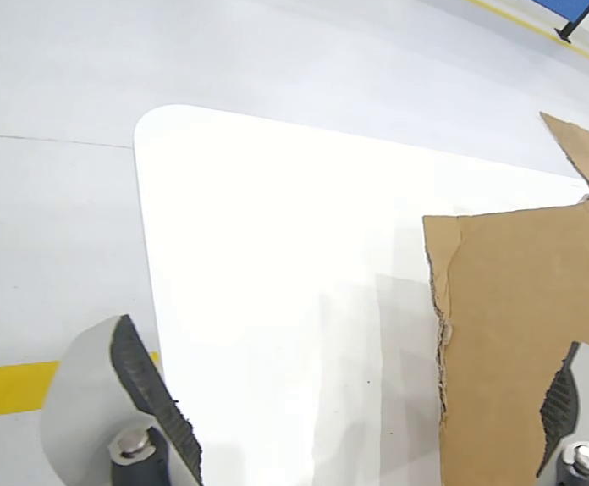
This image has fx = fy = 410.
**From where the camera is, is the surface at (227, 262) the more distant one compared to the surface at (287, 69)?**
No.

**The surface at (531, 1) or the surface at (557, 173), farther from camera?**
The surface at (531, 1) sits farther back.

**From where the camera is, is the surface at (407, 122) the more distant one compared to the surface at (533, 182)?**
Yes.

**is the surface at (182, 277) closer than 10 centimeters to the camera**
No.

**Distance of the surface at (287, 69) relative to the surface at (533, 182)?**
It comes to 132 centimeters.

